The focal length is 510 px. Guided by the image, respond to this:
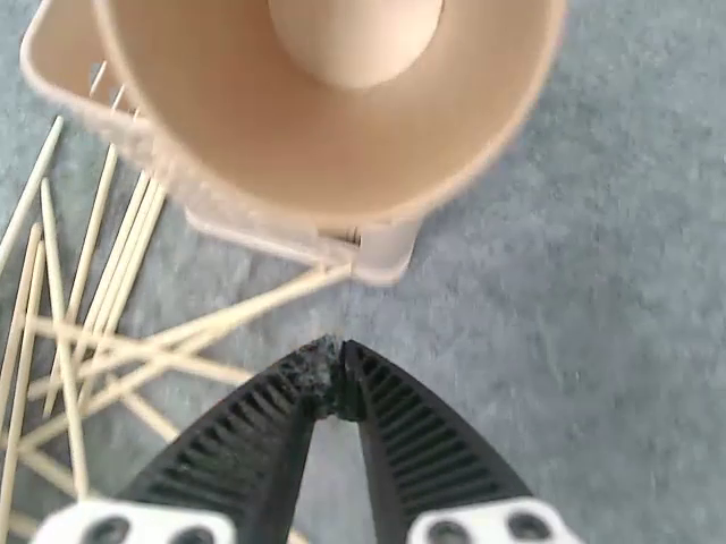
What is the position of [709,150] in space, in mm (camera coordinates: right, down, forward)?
(230, -77, 338)

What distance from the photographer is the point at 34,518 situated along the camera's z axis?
29.6 centimetres

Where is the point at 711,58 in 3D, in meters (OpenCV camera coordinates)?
(0.243, -0.144, 0.353)

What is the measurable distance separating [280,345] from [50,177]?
20.0 centimetres

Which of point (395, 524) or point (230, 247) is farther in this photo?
point (230, 247)

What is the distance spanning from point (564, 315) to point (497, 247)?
0.06m

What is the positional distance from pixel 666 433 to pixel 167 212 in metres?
0.33

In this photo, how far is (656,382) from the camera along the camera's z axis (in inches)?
11.97

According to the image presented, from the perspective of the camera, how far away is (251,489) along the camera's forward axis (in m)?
0.09

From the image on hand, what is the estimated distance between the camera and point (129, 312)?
0.32 m

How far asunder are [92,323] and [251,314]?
0.10m

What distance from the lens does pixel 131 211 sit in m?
0.34

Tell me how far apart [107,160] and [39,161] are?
5.0 centimetres

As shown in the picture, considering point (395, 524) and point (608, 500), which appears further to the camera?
point (608, 500)

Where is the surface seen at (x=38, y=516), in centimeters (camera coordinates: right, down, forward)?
(-18.5, 14.4, 29.7)

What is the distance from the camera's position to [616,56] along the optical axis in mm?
355

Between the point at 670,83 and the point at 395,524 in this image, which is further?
the point at 670,83

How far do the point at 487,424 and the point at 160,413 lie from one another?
0.634 ft

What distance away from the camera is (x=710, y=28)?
0.36 metres

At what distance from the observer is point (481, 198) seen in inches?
13.11

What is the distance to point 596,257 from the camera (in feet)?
1.06
